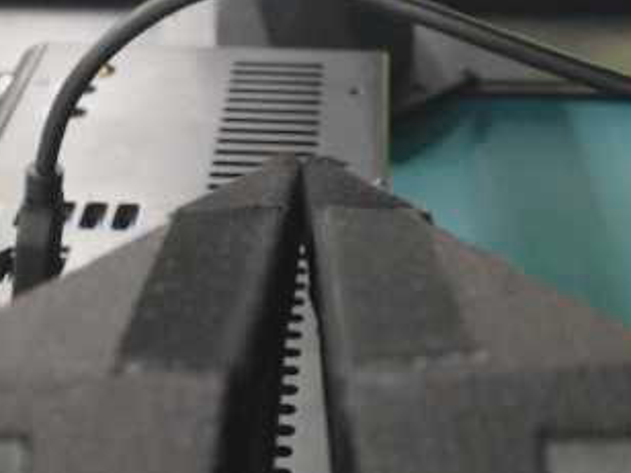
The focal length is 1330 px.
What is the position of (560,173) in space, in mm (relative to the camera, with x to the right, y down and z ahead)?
(115, -30, 626)

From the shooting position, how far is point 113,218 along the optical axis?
1.112 ft

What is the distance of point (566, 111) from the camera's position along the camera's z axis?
67.7cm

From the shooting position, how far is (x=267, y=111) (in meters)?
0.384

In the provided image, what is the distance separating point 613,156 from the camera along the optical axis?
64.1 centimetres

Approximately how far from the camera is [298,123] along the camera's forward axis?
0.379 meters

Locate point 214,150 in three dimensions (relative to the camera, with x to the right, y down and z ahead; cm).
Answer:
(-2.8, -2.4, 36.5)

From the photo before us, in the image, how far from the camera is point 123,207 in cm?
34.3

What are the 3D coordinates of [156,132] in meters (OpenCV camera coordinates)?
(-0.045, -0.029, 0.373)

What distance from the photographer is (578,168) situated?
0.630 meters

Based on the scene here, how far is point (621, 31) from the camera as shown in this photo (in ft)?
2.487

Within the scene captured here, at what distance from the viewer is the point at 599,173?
0.627 meters
